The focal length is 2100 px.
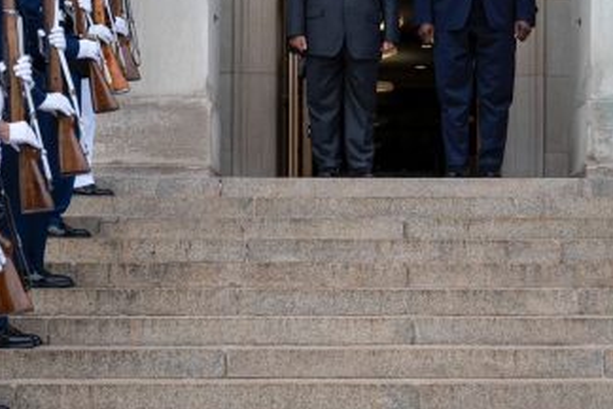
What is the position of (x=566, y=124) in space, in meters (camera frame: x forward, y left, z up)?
(17.73, -2.20, 0.68)

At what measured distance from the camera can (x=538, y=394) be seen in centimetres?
971

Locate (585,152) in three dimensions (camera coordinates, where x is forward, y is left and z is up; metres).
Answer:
(13.95, -1.86, 0.34)

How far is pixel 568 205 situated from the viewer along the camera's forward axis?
12.5m

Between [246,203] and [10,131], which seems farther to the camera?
[246,203]

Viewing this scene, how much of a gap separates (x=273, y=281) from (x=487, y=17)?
3873 millimetres

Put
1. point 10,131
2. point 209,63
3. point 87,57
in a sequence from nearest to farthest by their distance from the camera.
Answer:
point 10,131 < point 87,57 < point 209,63

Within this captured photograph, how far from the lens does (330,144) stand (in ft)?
47.2

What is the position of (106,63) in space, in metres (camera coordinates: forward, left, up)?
(12.57, 1.19, 0.84)

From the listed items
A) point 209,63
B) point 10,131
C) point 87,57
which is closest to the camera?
point 10,131

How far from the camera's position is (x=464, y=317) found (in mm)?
10473

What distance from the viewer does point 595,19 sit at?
45.7 feet

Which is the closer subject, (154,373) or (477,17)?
(154,373)

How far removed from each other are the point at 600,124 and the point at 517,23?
37.7 inches

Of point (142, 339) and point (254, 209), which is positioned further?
point (254, 209)

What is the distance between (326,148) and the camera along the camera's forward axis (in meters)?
14.4

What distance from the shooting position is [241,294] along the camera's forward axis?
1076 cm

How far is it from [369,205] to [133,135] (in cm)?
217

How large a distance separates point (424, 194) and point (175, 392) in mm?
3192

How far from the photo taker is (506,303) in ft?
35.2

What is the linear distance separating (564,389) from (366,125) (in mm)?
4964

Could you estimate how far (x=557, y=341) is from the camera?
409 inches

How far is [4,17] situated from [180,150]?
13.0ft
